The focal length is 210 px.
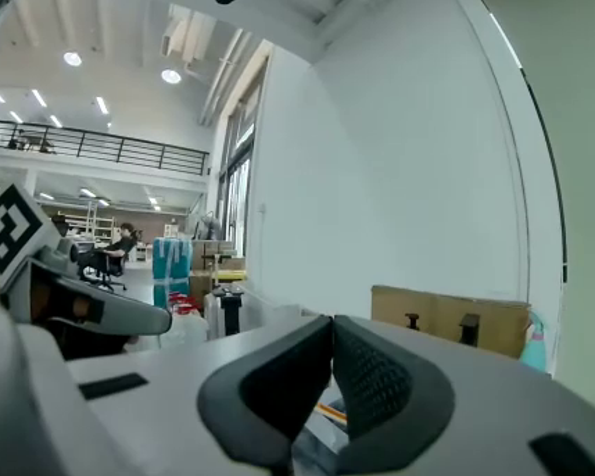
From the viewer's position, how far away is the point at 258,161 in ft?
7.275

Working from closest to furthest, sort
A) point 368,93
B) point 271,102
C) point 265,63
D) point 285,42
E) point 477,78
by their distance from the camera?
1. point 477,78
2. point 368,93
3. point 285,42
4. point 271,102
5. point 265,63

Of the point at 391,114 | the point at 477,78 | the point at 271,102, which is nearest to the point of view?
the point at 477,78

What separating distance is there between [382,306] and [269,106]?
7.672ft

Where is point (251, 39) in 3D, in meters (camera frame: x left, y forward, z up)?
(1.077, 3.066, 3.775)

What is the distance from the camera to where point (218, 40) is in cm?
328.0

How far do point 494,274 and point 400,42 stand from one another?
3.900 ft

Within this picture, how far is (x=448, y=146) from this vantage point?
593 mm

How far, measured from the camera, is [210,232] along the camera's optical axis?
438.0 cm

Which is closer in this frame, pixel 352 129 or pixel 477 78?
pixel 477 78

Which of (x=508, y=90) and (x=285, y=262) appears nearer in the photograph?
(x=508, y=90)

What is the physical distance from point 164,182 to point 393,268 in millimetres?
6096

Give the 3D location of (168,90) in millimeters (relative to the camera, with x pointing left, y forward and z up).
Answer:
(3633, 4512, 3752)

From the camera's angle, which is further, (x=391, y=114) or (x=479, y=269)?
(x=391, y=114)

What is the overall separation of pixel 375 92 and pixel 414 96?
259 millimetres

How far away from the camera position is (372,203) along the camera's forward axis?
90.6 cm

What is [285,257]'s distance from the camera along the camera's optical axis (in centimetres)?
159.2

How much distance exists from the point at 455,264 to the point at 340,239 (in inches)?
23.30

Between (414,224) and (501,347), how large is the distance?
20.76 inches

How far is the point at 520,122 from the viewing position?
35.7cm

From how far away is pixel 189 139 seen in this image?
17.081 ft

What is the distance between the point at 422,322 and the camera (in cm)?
65.6

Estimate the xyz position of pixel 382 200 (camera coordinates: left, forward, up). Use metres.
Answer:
(-0.372, 0.859, 0.164)
